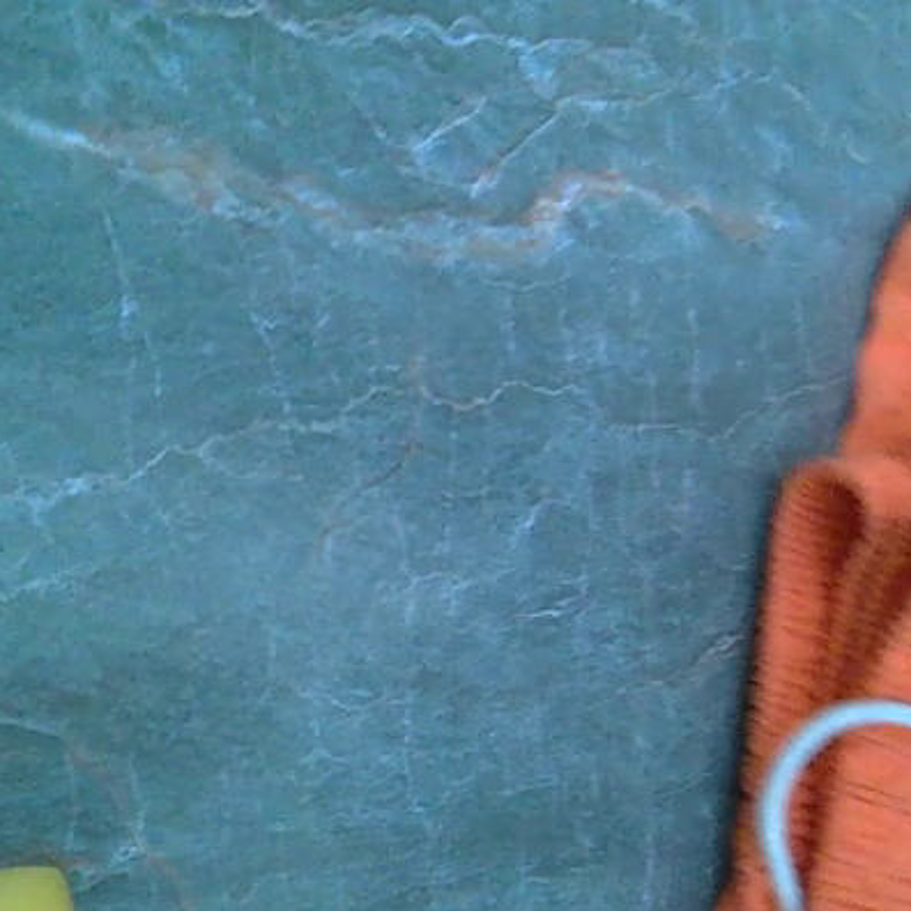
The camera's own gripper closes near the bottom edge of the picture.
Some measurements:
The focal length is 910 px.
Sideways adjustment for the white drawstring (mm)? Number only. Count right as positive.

68

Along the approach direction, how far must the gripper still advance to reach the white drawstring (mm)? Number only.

95

